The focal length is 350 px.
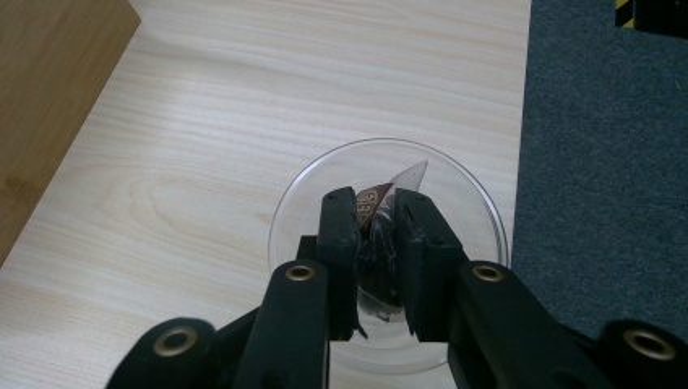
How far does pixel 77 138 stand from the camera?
22.8 cm

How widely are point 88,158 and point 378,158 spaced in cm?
18.4

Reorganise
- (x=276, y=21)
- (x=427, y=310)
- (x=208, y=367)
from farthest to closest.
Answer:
1. (x=276, y=21)
2. (x=427, y=310)
3. (x=208, y=367)

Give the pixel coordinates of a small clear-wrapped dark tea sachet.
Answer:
(374, 200)

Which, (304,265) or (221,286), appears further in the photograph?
(221,286)

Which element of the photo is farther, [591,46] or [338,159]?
[591,46]

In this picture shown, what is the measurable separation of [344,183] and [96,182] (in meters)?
0.154

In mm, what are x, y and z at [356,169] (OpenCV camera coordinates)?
(8, -15, 216)

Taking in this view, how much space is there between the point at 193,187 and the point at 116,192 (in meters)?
0.048

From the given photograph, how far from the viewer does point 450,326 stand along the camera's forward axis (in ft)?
0.256

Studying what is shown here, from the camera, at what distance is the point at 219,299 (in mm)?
191

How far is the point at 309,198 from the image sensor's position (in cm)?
21.1

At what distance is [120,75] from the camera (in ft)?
0.805

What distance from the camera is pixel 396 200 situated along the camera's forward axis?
10.5 cm

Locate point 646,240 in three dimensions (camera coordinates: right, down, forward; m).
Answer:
(0.783, 0.120, 0.904)

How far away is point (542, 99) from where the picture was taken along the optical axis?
3.449 ft

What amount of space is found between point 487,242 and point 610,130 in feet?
3.570

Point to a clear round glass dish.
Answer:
[453, 174]

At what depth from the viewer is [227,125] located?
9.01 inches
